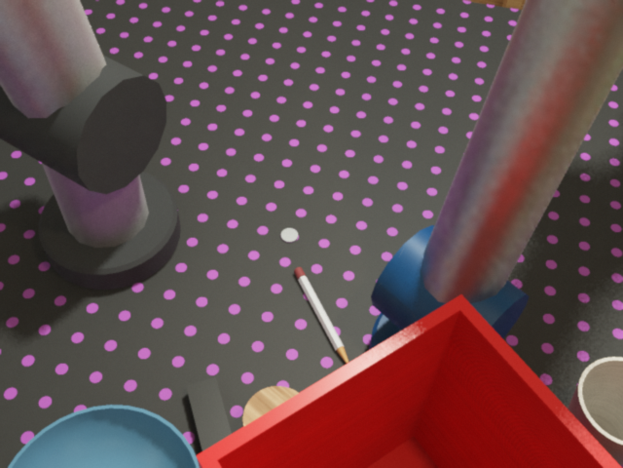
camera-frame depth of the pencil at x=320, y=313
I'd estimate 0.712 m.
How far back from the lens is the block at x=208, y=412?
It's about 0.637 m away.
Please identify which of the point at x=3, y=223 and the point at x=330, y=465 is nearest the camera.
Pretty sure it's the point at x=330, y=465.
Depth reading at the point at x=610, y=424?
Roughly 0.640 m.
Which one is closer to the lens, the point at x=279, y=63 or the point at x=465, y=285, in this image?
That's the point at x=465, y=285.
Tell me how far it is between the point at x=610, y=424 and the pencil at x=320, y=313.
Around 0.284 m, point to point.
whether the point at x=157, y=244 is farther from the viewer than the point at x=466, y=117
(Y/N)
N
